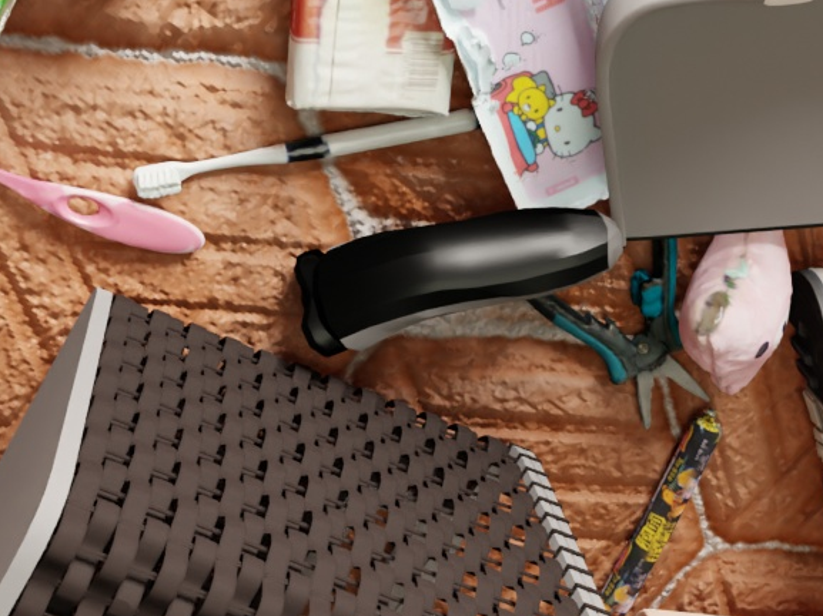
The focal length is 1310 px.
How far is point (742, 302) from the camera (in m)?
0.66
